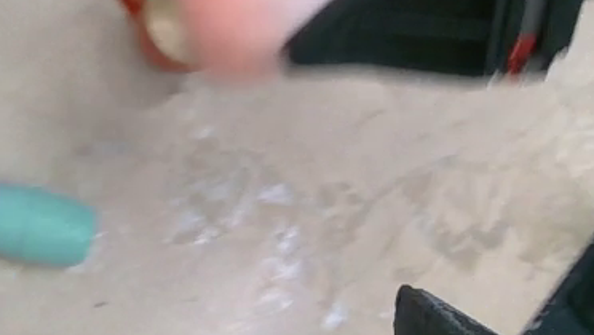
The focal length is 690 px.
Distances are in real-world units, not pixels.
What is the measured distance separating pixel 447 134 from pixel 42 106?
1.117 ft

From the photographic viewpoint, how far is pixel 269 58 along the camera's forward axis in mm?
285

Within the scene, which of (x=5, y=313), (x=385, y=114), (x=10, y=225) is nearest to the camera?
(x=10, y=225)

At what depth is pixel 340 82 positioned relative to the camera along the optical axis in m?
0.559

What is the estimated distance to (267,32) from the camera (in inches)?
10.88

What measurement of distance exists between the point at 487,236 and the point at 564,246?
94 mm

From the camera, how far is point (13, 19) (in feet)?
1.429

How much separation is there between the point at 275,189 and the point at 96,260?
14.4cm

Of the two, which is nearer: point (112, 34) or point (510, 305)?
point (112, 34)

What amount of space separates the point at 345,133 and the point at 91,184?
0.208 meters

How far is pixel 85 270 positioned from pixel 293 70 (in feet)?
0.740

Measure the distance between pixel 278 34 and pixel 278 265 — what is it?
0.260 metres

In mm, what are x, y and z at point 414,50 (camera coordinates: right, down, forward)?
(45, -45, 274)

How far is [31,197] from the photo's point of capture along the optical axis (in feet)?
1.269

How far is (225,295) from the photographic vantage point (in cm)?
47.9

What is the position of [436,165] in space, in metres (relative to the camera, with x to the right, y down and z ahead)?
(0.116, -0.002, 0.595)

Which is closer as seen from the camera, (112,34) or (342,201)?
(112,34)

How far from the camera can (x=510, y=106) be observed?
2.134 feet

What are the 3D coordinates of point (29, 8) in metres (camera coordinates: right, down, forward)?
(-0.178, -0.105, 0.442)

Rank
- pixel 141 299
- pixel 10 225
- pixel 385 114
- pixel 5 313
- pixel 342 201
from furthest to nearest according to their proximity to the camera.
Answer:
pixel 385 114
pixel 342 201
pixel 141 299
pixel 5 313
pixel 10 225

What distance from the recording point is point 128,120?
464mm

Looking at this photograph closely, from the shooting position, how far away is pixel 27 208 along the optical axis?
0.382m

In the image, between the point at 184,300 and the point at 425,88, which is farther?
the point at 425,88
